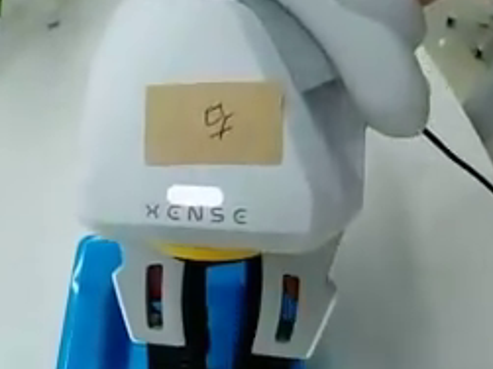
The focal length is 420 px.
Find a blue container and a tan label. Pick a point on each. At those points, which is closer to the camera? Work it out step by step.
Blue container: at (103, 368), depth ≈ 23.1 cm
Tan label: at (211, 122), depth ≈ 7.5 cm
Depths: 7.5 < 23.1
Answer: tan label
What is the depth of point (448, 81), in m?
1.564
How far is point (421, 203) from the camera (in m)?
0.303
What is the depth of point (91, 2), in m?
0.532
